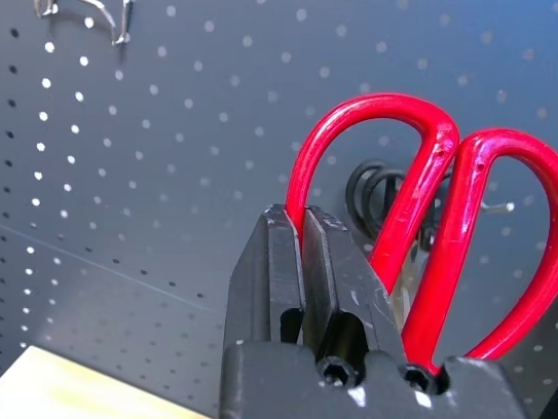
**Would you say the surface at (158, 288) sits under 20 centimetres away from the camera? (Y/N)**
N

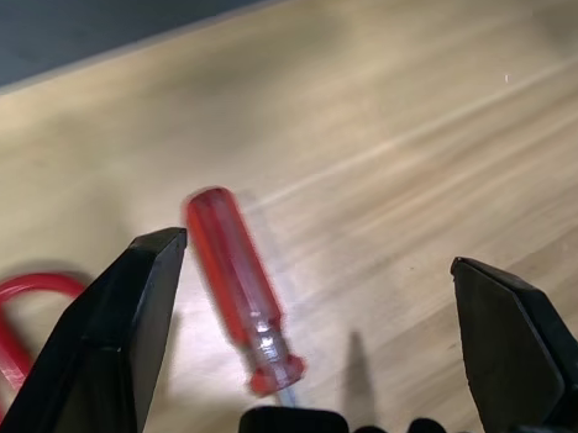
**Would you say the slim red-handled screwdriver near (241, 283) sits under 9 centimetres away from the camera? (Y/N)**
N

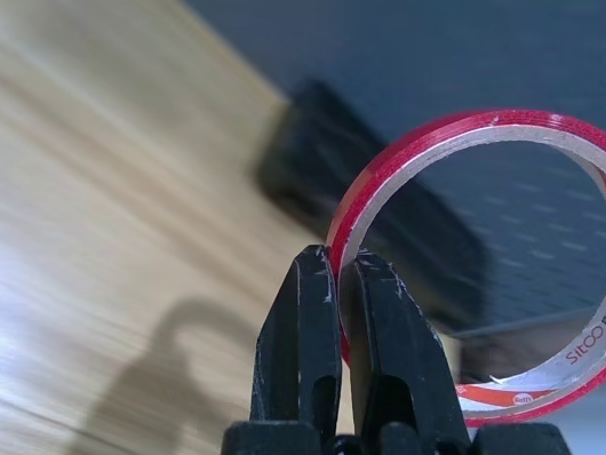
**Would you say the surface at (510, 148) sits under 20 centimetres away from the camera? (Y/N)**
N

